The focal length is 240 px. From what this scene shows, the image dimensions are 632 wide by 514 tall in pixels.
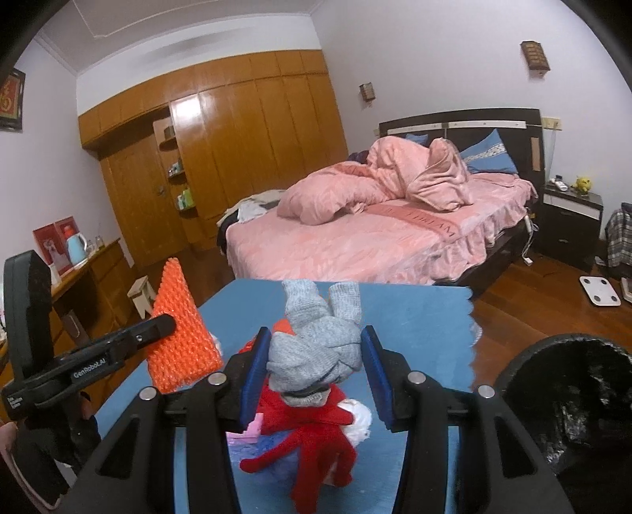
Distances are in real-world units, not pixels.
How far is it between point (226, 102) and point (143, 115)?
1114 millimetres

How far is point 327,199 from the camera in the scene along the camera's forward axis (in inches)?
40.28

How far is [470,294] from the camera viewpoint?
0.381 meters

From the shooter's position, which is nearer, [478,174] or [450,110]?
[478,174]

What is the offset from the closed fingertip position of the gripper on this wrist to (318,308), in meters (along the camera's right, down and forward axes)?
(0.000, -0.015, 0.009)

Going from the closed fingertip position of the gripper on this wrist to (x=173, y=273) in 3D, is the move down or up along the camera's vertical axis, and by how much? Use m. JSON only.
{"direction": "up", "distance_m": 0.033}

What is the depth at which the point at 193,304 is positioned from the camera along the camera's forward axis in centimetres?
18.7

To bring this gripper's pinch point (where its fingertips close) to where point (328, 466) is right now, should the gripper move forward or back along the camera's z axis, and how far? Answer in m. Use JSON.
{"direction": "forward", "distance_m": 0.030}

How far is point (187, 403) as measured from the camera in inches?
2.54

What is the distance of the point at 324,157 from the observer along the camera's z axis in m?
3.299

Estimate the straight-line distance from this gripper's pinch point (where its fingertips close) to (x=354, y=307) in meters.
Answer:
0.026

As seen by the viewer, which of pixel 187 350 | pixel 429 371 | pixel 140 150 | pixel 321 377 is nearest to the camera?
pixel 321 377

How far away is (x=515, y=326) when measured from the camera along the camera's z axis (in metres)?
0.799

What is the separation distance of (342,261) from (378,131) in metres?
2.647

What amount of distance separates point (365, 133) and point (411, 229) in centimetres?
267.2

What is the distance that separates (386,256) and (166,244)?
11.174ft

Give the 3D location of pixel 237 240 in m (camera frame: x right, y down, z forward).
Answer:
(-0.407, -0.150, 1.213)

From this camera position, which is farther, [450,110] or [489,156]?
[450,110]

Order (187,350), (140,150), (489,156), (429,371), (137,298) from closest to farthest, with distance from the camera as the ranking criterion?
(187,350)
(429,371)
(489,156)
(137,298)
(140,150)

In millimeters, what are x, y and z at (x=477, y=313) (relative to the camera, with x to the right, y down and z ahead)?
(760, 207, 950)

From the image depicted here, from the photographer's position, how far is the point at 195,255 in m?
2.917

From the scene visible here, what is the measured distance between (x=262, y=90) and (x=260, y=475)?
357.5cm

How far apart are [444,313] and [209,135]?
10.351ft

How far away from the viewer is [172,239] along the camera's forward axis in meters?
3.105

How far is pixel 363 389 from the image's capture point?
28.0 cm

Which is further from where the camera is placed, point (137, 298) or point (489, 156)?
point (137, 298)

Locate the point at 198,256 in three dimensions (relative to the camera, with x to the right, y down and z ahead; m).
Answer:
(-1.517, -0.172, 2.858)
